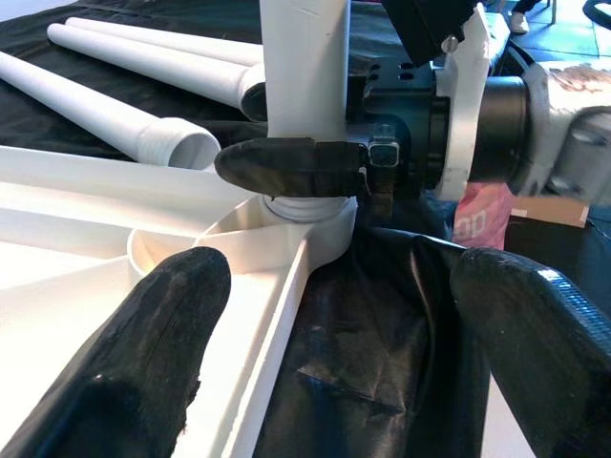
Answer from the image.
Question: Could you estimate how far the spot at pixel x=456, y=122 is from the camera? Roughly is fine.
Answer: 144 millimetres.

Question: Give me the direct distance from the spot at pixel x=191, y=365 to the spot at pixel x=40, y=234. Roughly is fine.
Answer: 184 millimetres.

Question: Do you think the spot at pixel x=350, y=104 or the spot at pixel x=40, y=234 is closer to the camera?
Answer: The spot at pixel x=350, y=104.

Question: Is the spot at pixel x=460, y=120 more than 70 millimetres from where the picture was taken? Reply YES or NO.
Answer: YES.

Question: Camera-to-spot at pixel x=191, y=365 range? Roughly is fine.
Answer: 75 millimetres.

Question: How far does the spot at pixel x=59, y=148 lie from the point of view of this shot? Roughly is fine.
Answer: 287 millimetres.

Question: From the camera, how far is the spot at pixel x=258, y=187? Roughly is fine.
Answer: 172 millimetres.

